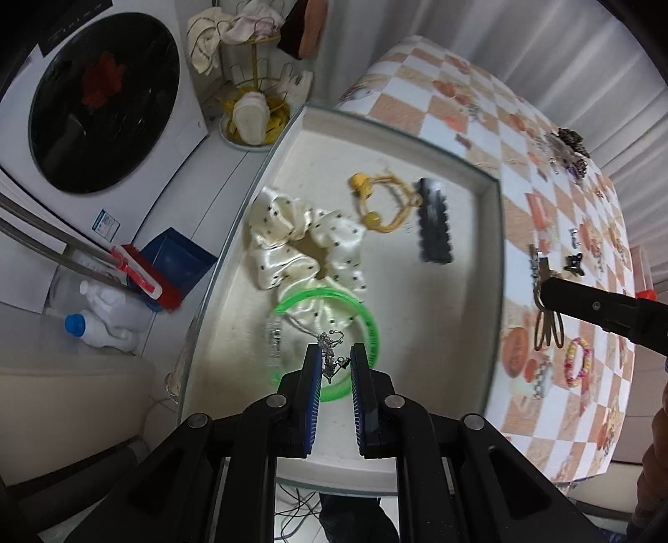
the white tray at pixel column 480, row 267 depth ... 21.7 centimeters.
the shallow cream tray at pixel column 438, row 300 camera range ... 20.2 centimeters.
Euclidean the white tray at pixel column 480, row 267–the shallow cream tray at pixel column 438, row 300 ... 6.1 centimeters.
